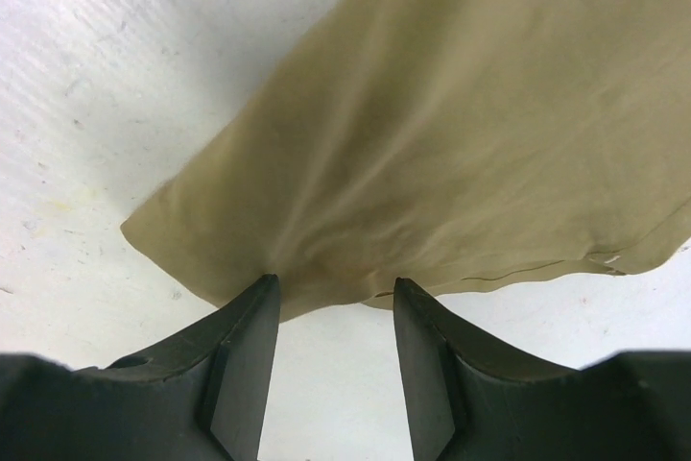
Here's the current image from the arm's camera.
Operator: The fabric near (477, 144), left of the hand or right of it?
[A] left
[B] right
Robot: B
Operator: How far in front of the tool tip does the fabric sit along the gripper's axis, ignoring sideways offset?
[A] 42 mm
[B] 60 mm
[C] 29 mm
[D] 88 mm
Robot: C
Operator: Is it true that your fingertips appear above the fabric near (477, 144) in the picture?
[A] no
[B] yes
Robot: A
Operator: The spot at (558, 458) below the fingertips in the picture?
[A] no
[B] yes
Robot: B
